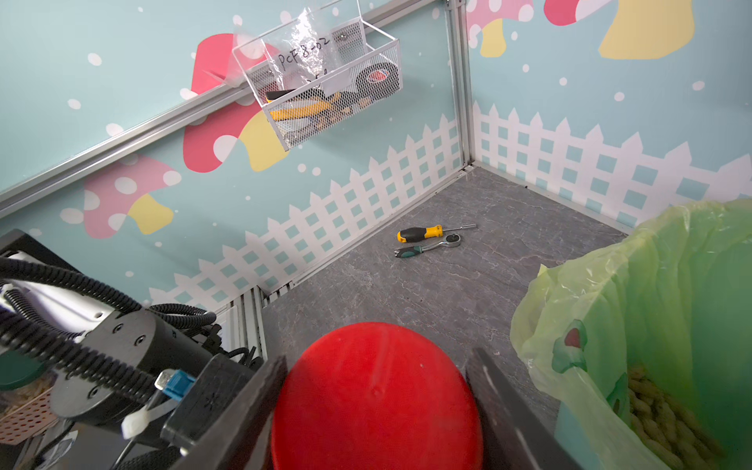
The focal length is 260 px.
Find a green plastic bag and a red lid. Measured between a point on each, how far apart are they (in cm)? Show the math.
Green plastic bag: pixel (651, 302), depth ≈ 22.9 cm
Red lid: pixel (377, 404), depth ≈ 7.2 cm
Difference across the image ≈ 24.4 cm
Depth difference = 22.9 - 7.2 = 15.7 cm
Distance = √(difference across the image² + depth difference²) = √(24.4² + 15.7²) = 29.0 cm
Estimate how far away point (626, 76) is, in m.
0.425
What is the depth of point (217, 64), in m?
0.477
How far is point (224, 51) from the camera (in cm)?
47.3
